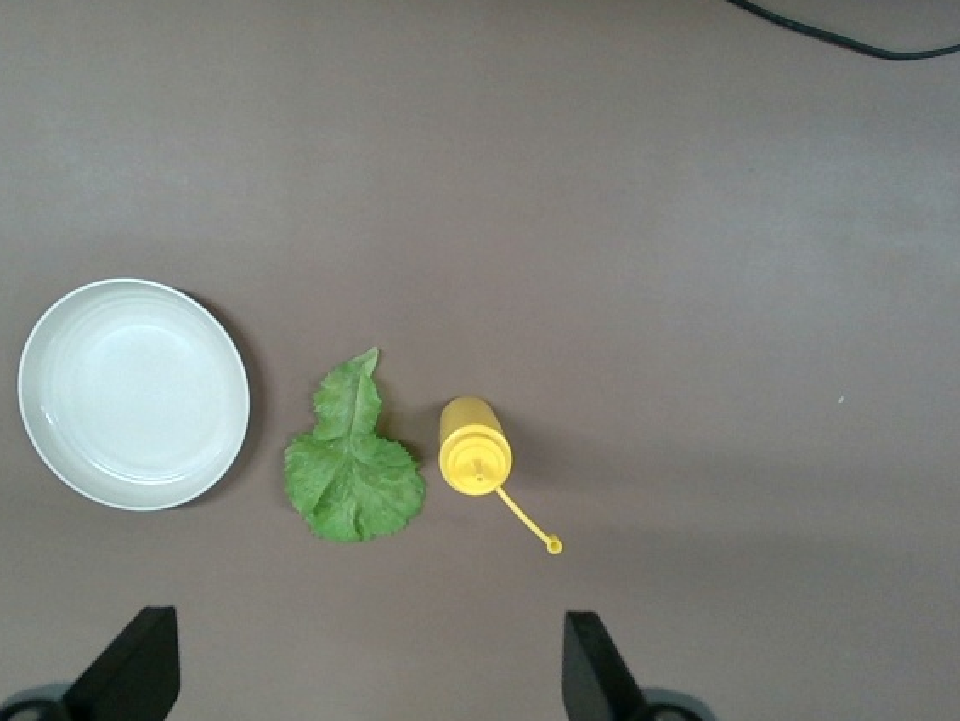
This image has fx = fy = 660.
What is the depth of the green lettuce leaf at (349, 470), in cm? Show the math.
Actual size ≈ 14.1 cm
Edges: (320, 387), (373, 538)
Size in the image = √((373 − 320)² + (538 − 387)²) = 160 px
Distance from the camera = focal length × actual size ÷ size in the image = 660 × 14.1 ÷ 160 = 58.2 cm
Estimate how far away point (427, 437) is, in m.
0.573
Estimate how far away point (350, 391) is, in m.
0.560
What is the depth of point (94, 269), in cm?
56.2
